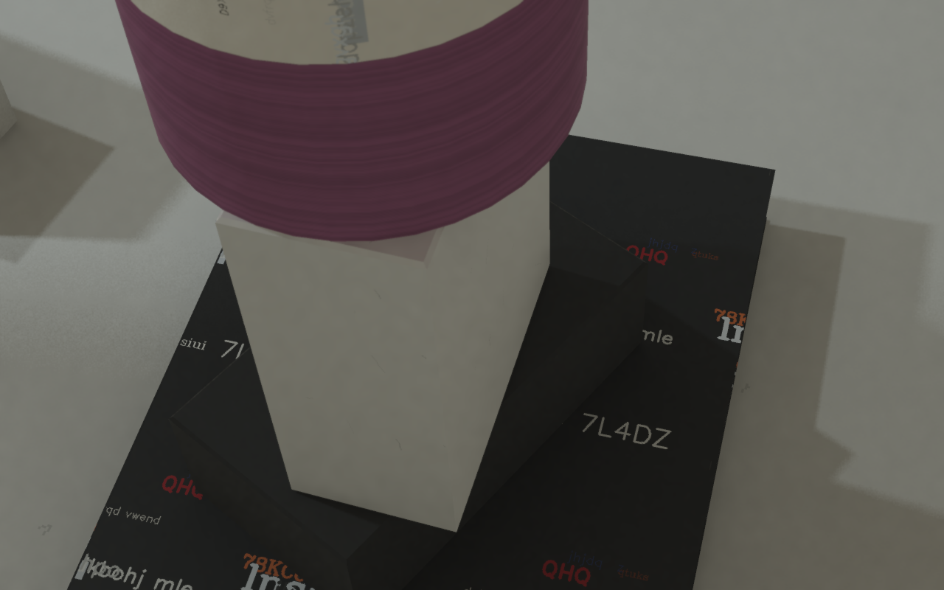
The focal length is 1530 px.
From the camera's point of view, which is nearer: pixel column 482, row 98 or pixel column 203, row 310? Pixel column 482, row 98.
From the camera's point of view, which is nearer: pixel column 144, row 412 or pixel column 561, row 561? Pixel column 561, row 561.
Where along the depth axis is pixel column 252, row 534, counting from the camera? Around 13.8 inches.
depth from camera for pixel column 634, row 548 Around 13.7 inches.
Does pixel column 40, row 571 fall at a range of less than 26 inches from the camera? Yes.
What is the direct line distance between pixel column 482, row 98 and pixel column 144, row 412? Around 8.0 inches.
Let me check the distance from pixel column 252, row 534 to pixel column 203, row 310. Around 2.7 inches.
